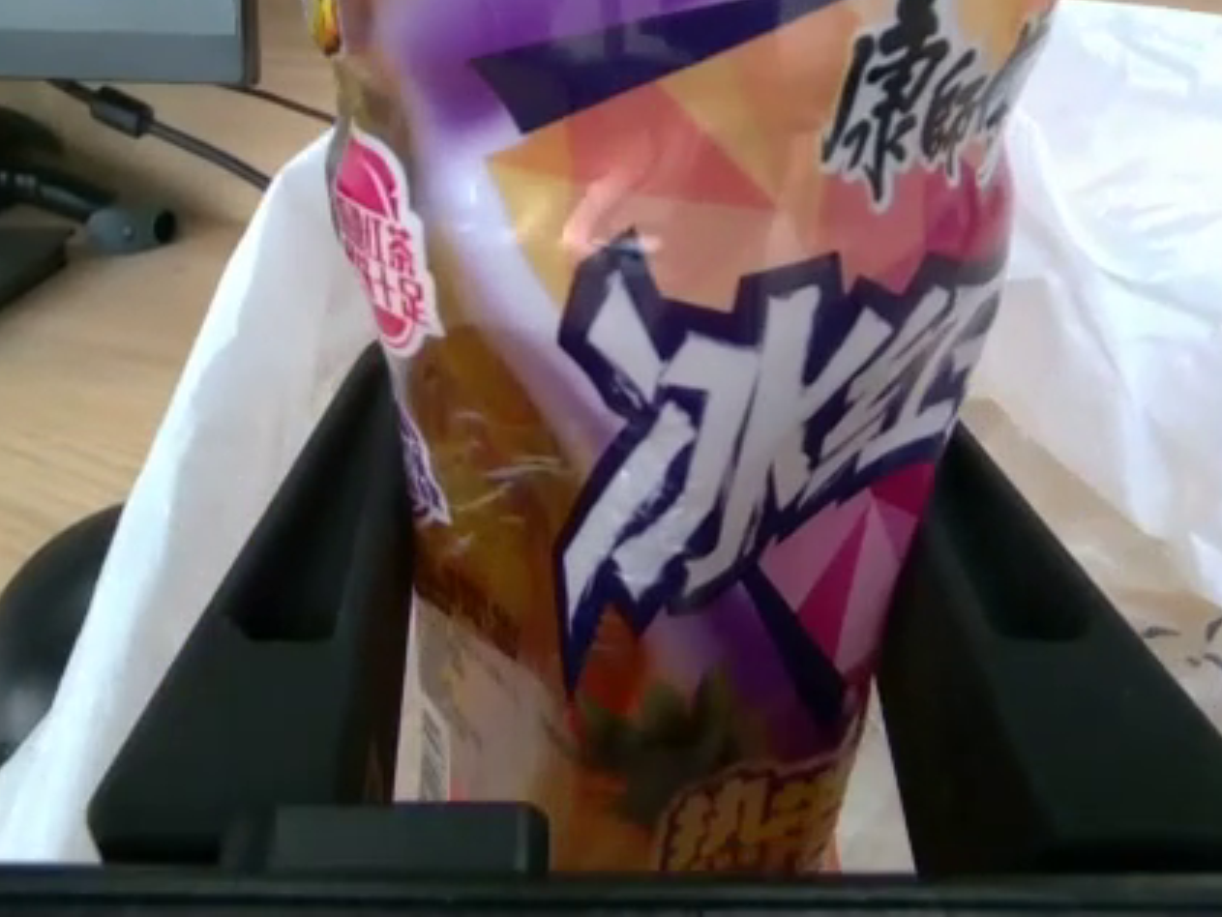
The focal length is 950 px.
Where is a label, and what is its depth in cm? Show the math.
Pixel: (378, 224)
Endpoints: (348, 139), (420, 345)
Size in the image = √((420 - 348)² + (345 - 139)²) = 218 px
True size ≈ 1.7 cm
Depth = focal length × true size / size in the image = 950 × 1.7 / 218 = 7.4 cm
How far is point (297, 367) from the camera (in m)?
0.14
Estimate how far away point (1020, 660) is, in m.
0.08
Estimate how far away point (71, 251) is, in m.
0.47
